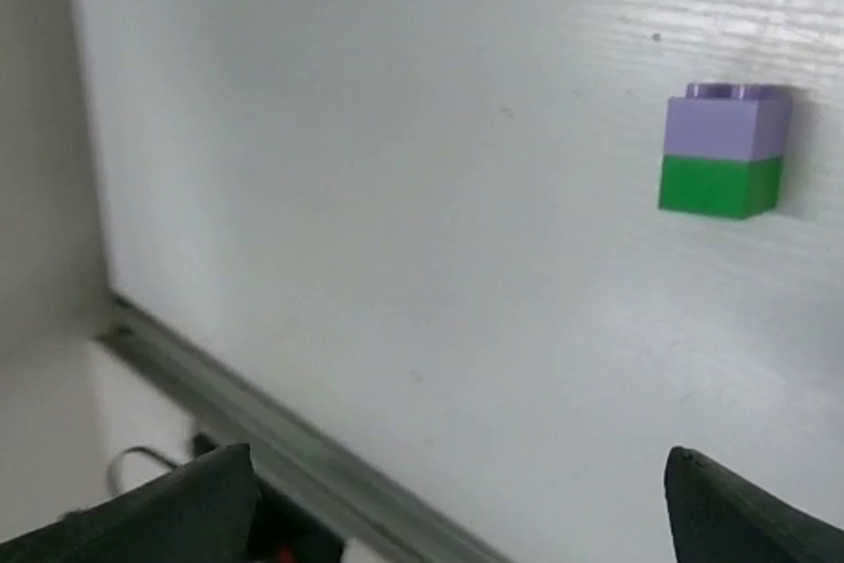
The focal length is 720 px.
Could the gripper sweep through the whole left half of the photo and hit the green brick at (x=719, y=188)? No
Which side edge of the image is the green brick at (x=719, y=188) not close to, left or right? Left
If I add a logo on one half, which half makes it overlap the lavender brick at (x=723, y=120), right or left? Right
